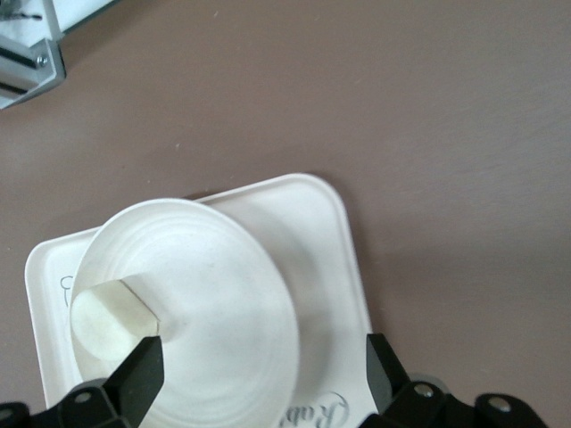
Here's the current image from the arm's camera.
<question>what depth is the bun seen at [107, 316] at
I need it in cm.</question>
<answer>about 25.6 centimeters</answer>
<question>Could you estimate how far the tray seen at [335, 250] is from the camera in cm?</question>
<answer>about 24.3 centimeters</answer>
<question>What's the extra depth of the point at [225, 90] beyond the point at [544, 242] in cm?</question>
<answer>about 6.5 centimeters</answer>
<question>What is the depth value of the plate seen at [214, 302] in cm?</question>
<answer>about 27.4 centimeters</answer>
